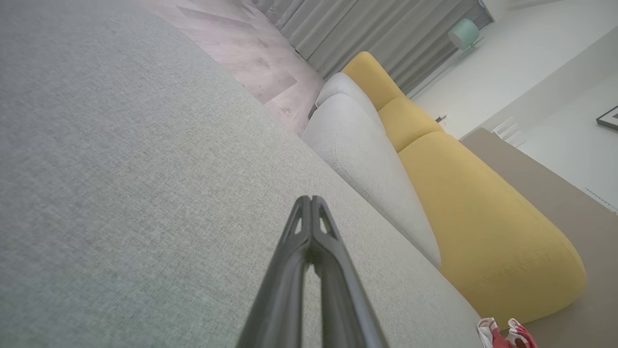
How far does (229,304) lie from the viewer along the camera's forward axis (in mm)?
150

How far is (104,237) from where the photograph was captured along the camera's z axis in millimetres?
124

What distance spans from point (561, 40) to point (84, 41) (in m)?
2.71

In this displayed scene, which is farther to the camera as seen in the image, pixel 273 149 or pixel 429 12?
pixel 429 12

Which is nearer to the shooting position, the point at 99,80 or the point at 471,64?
the point at 99,80

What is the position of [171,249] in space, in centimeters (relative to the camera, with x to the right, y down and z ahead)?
(-8.5, 4.0, 14.4)

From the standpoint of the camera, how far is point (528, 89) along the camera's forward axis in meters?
1.56

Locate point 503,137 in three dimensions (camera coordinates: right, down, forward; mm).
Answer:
(1395, -338, 1651)

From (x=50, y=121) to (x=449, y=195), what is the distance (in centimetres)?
119.3

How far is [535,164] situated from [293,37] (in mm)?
3114

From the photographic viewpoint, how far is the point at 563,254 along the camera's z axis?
2.110 feet

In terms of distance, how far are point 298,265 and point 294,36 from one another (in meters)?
3.75

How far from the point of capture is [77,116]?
15.0 cm

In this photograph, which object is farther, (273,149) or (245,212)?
(273,149)

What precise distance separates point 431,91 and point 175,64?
320.2 cm

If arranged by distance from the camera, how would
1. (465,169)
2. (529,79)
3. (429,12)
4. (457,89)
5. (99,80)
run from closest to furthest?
1. (99,80)
2. (465,169)
3. (529,79)
4. (457,89)
5. (429,12)

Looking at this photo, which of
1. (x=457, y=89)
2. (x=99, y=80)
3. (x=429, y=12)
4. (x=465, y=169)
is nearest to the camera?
(x=99, y=80)

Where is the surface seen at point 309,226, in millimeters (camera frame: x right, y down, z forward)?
(0, 15, 85)

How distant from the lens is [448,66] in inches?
116.43

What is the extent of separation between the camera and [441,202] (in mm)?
1042

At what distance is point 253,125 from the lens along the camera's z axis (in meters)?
0.31

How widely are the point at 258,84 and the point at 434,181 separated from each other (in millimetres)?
1156

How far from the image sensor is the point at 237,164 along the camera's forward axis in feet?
0.77
